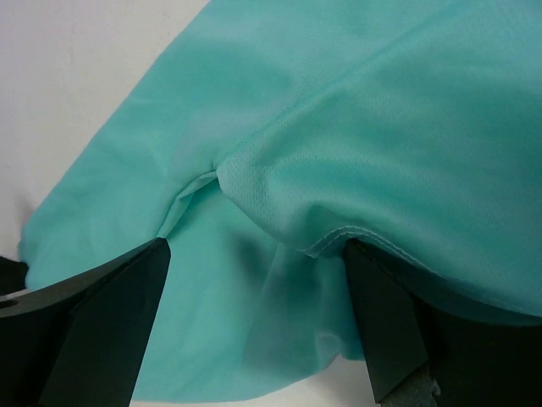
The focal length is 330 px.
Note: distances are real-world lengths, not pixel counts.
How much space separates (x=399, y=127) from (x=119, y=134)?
190mm

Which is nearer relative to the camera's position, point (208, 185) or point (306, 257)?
point (306, 257)

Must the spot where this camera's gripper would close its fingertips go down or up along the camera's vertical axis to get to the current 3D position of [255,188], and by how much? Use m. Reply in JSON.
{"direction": "up", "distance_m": 0.025}

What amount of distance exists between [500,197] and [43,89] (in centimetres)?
36.2

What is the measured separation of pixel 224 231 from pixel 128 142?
3.91 inches

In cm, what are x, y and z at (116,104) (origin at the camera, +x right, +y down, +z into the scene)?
(-11.2, -7.5, 23.8)

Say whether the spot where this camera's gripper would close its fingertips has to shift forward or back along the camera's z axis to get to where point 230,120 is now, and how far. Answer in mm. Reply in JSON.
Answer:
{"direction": "forward", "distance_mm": 20}

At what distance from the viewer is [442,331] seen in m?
0.07

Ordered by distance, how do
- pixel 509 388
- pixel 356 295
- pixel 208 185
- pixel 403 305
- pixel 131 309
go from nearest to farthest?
pixel 509 388 < pixel 403 305 < pixel 131 309 < pixel 356 295 < pixel 208 185

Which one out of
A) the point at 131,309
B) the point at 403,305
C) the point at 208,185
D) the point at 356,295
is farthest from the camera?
the point at 208,185

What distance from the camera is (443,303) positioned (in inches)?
3.06

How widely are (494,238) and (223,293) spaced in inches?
5.43

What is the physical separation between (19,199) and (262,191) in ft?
1.23

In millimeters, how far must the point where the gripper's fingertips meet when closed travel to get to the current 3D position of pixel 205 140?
66

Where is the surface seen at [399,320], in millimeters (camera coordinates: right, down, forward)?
(35, 31, 90)

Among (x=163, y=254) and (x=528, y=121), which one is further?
(x=163, y=254)

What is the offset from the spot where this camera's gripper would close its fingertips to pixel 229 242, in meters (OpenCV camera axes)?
(-0.018, 0.003, 0.040)

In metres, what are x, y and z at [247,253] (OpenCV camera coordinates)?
(-0.013, 0.024, 0.183)

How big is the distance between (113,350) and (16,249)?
0.41 m

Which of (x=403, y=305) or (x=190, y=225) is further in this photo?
(x=190, y=225)

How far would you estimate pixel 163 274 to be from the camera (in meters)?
0.14

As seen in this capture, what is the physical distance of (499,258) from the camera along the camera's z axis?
0.11 metres

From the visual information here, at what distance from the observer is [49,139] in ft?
1.02

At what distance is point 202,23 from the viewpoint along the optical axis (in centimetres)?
17.4

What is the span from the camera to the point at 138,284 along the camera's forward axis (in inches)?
4.53

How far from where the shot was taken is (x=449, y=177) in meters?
0.12

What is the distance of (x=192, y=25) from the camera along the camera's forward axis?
17.9cm
